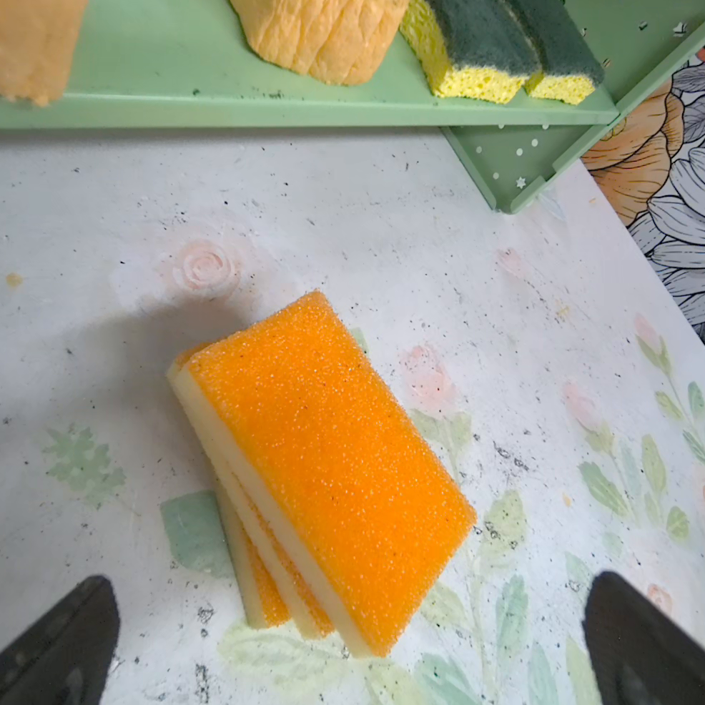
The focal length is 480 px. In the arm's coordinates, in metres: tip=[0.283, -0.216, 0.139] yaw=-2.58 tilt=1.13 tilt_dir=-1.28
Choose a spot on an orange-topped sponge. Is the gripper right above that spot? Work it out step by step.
Orange-topped sponge: pixel (288, 401)
Going straight down, the gripper lands at: (186, 644)
Offset right in the picture ≈ 0.009 m
Offset up in the picture ≈ 0.071 m
Picture right, in the arm's axes = (cos(yaw), sin(yaw)) = (cos(-2.58), sin(-2.58)) = (-0.846, -0.533)
Picture up, in the arm's axes = (-sin(yaw), cos(yaw)) = (0.533, -0.846)
Move = offset right * picture right + offset up * picture up = 0.009 * (-0.846, -0.533) + 0.071 * (0.533, -0.846) = (0.030, -0.065) m
New position = tip + move = (0.283, -0.216) + (0.030, -0.065) = (0.313, -0.281) m
Length of the move = sqrt(0.030^2 + (-0.065)^2) = 0.072 m
Lined up (within 0.02 m)? 0.072 >= 0.02, so no
